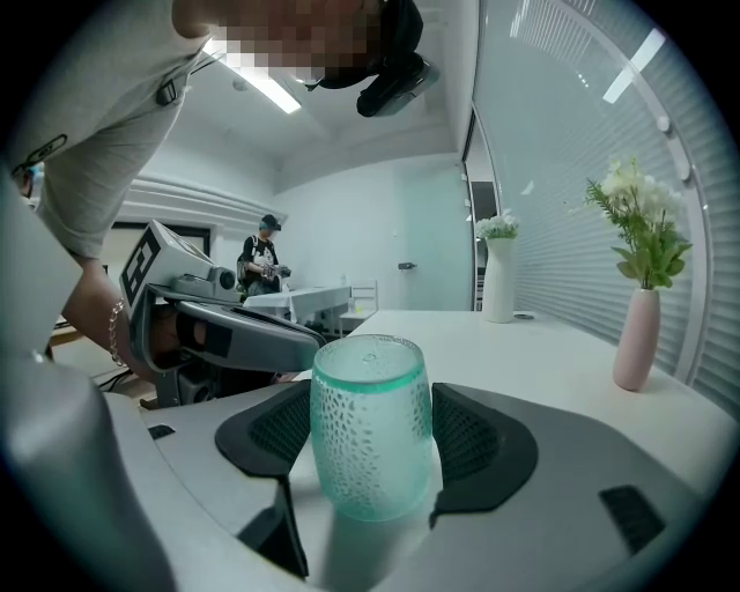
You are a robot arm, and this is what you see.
How far does the camera sit from the cup at pixel (371,439), in m? Leave out the unit.
Answer: 0.06
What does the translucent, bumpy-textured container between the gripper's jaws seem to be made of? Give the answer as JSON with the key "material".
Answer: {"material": "glass"}
depth from camera for the point at (404,271)
[m] Leave out the unit.
Answer: 2.22
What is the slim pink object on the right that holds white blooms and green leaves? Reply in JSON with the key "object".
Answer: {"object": "vase"}
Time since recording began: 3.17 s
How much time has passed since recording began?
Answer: 3.17 seconds
In the actual world, the person at pixel (265,272) is how far from the white vase at pixel (500,285), in m? Leave out the unit.
Answer: 2.01
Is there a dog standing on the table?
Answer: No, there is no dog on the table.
The person at pixel (265,272) — depth, in m? Leave out the unit.
Answer: 1.72
